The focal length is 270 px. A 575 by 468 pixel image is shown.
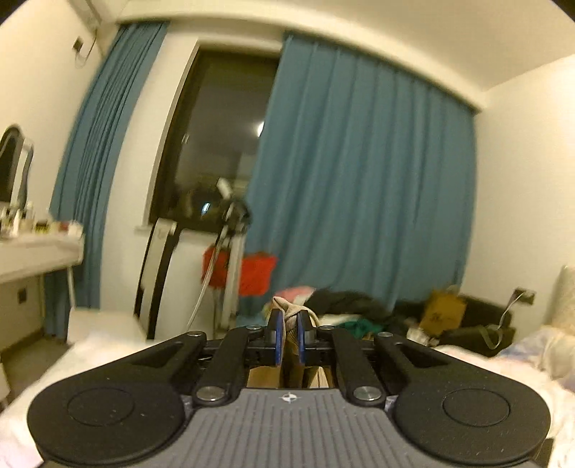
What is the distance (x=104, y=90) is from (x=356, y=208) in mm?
1952

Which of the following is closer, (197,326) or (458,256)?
(197,326)

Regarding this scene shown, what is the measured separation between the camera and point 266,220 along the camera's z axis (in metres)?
1.579

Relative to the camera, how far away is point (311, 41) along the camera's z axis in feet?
4.962

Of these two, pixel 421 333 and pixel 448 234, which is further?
pixel 448 234

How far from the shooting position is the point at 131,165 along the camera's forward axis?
1.480 metres

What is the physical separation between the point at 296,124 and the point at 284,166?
11.47 inches

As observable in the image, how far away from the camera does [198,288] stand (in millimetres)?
1615

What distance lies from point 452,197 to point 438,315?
0.926m

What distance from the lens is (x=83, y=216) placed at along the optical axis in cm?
133.7

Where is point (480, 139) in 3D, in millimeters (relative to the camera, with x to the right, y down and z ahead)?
(1652, -984, 1751)

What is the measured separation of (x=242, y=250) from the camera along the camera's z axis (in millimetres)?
1083

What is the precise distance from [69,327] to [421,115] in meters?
2.560

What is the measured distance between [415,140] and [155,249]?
1825 millimetres

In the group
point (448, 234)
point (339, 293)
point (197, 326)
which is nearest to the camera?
point (339, 293)

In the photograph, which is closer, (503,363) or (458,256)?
(503,363)

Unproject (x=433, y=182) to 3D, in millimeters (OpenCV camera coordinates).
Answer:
(1072, -525, 1768)

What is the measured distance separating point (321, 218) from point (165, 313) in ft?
3.861

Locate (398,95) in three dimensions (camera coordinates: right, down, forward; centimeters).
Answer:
(81.3, -118.3, 165.7)

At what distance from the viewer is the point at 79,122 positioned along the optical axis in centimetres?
124.3

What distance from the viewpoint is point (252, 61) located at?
1.638m

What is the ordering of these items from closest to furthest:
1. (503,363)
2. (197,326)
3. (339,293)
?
1. (503,363)
2. (339,293)
3. (197,326)

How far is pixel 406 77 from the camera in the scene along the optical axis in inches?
65.15
